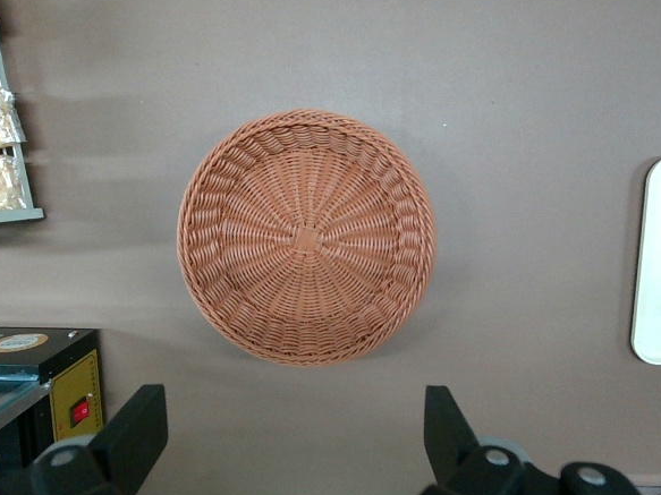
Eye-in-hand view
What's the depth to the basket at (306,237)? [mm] 540 millimeters
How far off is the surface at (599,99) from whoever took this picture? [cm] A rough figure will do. 52 centimeters
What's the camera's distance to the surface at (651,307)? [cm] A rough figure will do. 55 centimeters
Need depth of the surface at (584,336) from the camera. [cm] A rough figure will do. 56 centimeters
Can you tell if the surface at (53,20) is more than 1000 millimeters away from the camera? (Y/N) N
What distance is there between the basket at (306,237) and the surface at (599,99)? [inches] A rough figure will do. 15 inches
